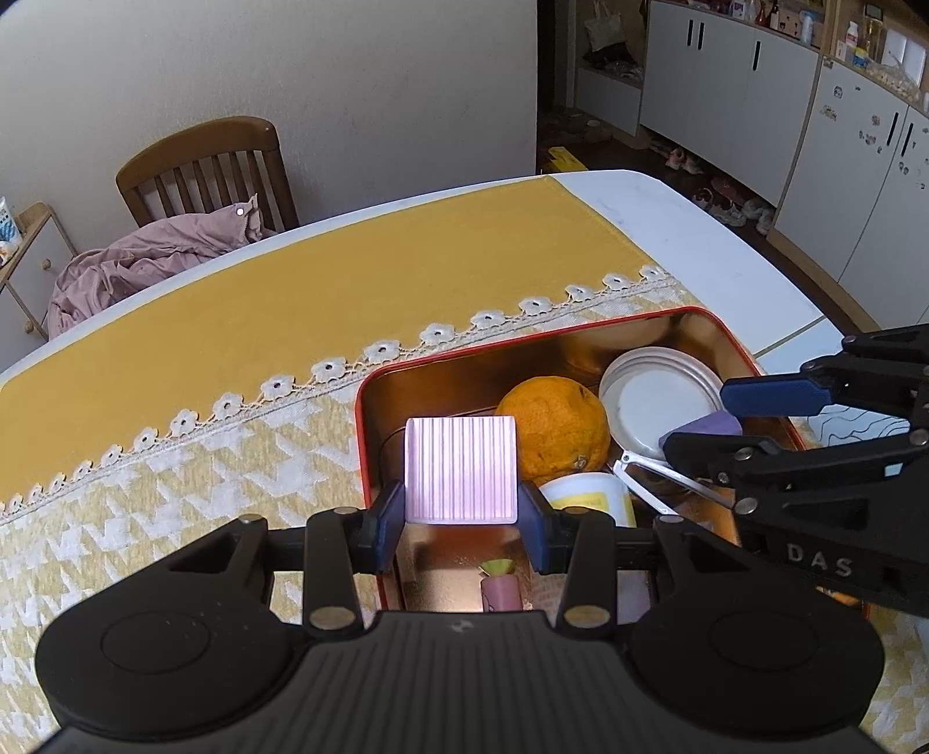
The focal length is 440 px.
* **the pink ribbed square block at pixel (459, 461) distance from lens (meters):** 0.16
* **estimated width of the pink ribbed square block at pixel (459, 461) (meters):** 0.04
